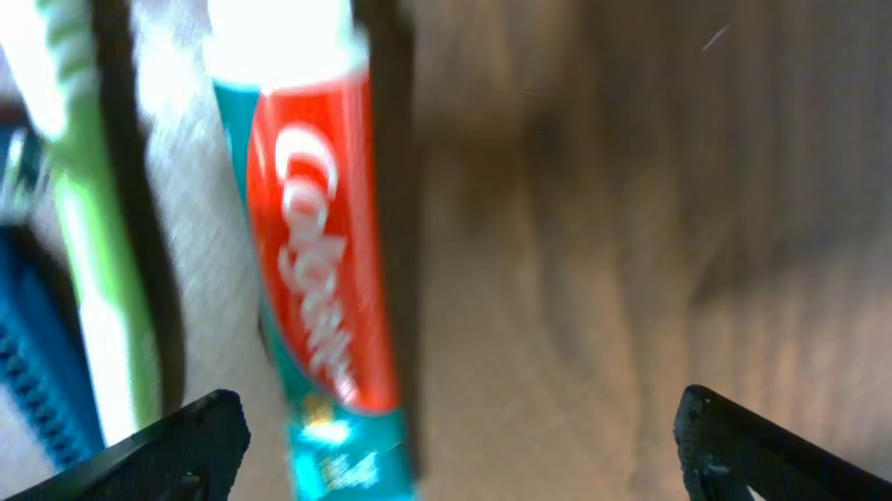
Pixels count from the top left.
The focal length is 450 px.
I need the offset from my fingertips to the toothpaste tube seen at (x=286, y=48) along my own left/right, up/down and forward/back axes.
left by 22 millimeters, then up by 70 millimeters, then back by 2 millimeters
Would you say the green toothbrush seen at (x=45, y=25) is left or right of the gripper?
left
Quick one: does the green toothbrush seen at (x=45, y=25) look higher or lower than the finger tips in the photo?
higher
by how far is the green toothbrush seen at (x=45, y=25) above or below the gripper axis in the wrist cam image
up by 73 millimeters
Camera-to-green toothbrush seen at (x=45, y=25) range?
~58 millimeters
